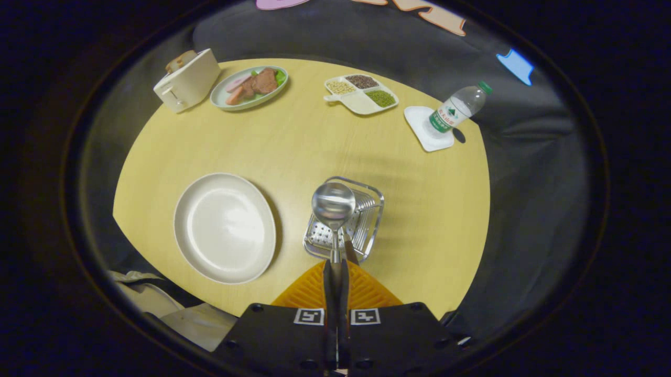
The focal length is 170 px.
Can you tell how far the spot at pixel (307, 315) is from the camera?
roughly 60 millimeters
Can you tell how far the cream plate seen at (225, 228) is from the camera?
roughly 257 millimeters
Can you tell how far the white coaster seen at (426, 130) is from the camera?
roughly 350 millimeters
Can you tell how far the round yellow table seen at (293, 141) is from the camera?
roughly 318 millimeters
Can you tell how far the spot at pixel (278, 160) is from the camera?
roughly 307 millimeters
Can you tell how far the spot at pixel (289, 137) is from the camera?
roughly 318 millimeters
